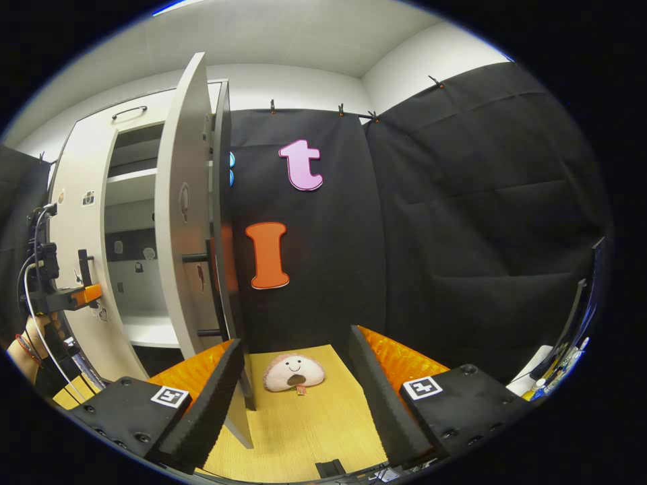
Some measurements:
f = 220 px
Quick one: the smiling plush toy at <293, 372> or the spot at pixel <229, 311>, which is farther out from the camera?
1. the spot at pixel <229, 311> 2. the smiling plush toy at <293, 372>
2.

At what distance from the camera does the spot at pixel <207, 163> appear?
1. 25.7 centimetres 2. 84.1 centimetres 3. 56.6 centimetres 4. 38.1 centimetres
4.

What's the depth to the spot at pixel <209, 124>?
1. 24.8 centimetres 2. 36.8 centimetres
2.

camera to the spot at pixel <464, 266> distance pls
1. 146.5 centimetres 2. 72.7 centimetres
2.

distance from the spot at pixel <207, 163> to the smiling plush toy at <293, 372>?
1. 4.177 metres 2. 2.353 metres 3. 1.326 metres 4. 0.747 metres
4.

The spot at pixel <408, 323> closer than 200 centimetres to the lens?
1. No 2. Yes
2.

